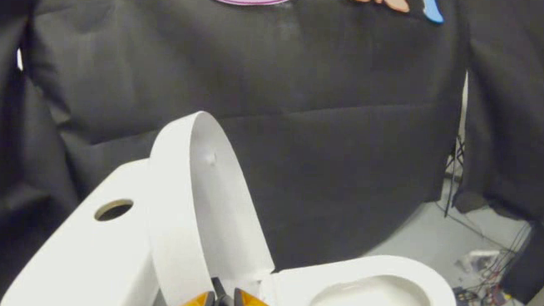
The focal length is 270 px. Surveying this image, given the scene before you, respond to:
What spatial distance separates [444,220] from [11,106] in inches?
69.60

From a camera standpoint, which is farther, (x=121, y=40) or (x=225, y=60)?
(x=225, y=60)

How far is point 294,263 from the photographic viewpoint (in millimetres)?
874

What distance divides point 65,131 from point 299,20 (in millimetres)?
615

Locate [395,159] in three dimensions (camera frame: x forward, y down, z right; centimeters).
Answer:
(90.6, 1.1, 44.2)

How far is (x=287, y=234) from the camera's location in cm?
80.9

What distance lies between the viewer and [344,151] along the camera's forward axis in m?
0.790

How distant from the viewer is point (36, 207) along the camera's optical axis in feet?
0.901

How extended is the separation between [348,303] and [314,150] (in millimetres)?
452

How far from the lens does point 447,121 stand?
3.287ft

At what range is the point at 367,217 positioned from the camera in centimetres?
95.0

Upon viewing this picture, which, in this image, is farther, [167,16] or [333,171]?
[333,171]

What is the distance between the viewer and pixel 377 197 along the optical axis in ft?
3.056

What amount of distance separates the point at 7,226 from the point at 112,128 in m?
0.344

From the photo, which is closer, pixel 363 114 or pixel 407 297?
pixel 407 297

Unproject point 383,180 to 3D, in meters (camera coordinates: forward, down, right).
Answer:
(0.914, 0.100, 0.398)

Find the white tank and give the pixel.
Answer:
[82,280]

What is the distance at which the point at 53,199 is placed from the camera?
0.324m
